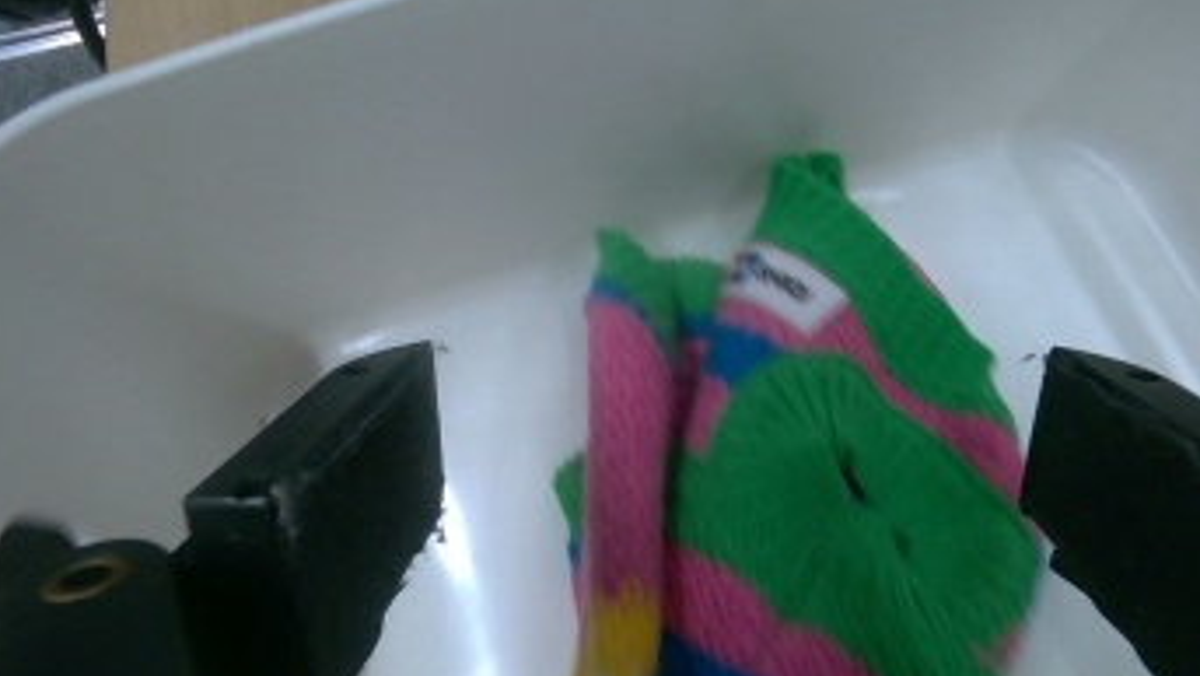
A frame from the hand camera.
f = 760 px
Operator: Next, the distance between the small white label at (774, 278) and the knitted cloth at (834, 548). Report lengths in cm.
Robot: 6.2 centimeters
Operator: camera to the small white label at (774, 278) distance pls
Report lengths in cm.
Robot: 17.0 centimeters
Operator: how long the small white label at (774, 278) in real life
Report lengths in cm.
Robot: 2.5 centimeters
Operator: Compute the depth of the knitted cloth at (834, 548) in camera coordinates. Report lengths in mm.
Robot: 136 millimeters
